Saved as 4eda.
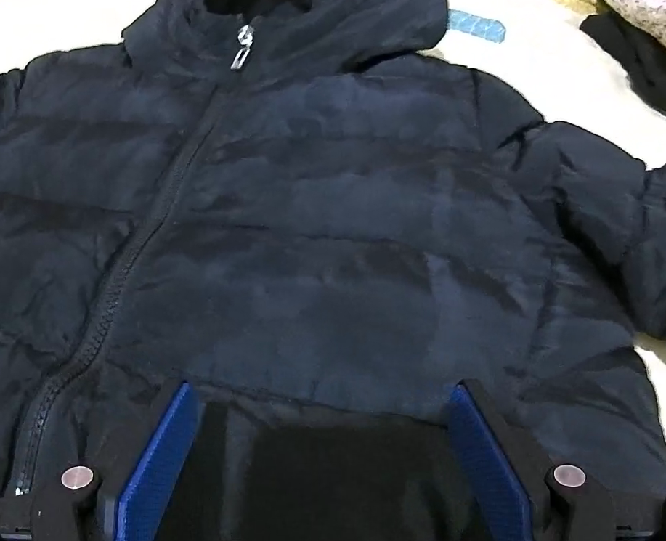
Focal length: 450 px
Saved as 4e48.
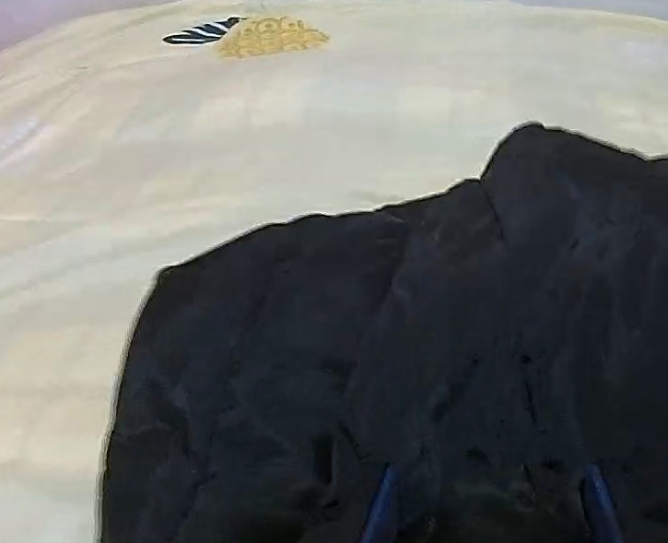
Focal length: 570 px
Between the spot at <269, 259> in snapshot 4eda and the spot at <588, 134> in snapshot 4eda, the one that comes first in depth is the spot at <269, 259> in snapshot 4eda.
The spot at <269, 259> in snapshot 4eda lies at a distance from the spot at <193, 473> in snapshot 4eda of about 8.9 centimetres.
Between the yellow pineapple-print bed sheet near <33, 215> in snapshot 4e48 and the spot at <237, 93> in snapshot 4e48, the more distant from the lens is the spot at <237, 93> in snapshot 4e48.
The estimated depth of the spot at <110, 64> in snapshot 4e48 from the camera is 52.6 centimetres.
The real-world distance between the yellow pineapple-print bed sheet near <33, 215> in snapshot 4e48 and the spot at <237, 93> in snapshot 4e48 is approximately 18.9 centimetres.
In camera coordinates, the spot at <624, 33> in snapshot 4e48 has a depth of 51.0 centimetres.
